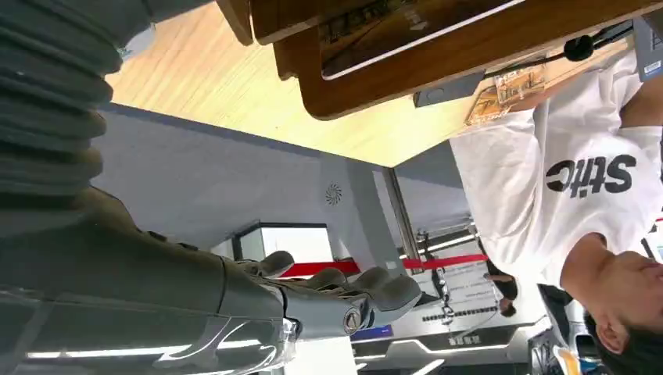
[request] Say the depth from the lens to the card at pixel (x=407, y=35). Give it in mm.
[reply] ~85mm
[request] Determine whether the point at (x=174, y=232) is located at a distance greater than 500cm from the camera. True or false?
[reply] False
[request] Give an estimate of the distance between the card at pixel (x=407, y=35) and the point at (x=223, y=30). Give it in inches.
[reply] ~8.2in
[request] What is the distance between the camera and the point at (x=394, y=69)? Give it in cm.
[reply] ~12.6cm
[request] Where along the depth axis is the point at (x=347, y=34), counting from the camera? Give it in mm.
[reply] ~99mm
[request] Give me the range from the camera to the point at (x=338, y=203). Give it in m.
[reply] ~1.467m
